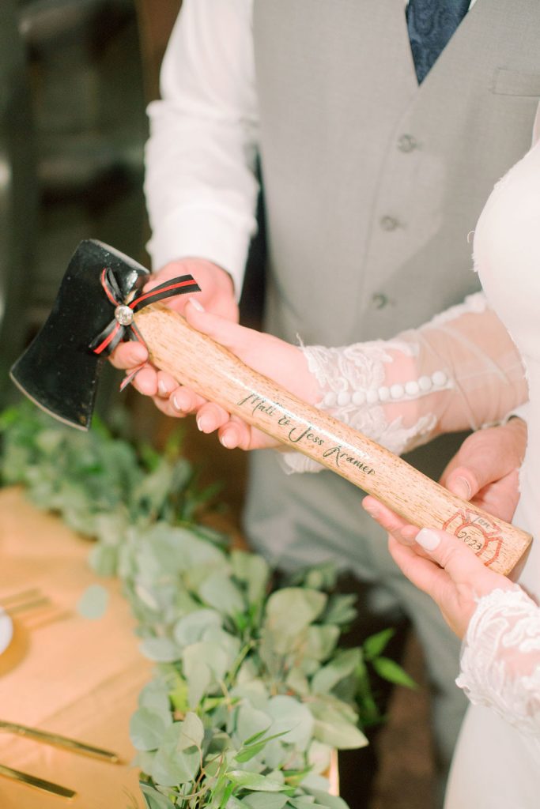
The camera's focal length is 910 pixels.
Q: The surface at column 69, row 78 vs the wooden axe handle at column 323, row 436: is the first one nearer the camera?
1: No 2: Yes
A: 1
Q: The surface at column 3, row 268 vs the hatchet: is the first one nearer the camera?
1: Yes 2: No
A: 2
Q: The surface at column 169, row 158 vs the surface at column 116, row 336: is the first one nearer the camera?
1: No 2: Yes
A: 1
Q: What's the distance to the ribbon bow from the camera position?
1: 24.6 inches 2: 53.6 inches
A: 1
Q: What distance separates the axe blade from the camera?
1: 40.2 inches 2: 25.5 inches
A: 2
Q: what is distance between the hatchet at column 229, row 385 and the ribbon bow at column 131, row 307
1: 6.8 inches 2: 3.4 inches
A: 2
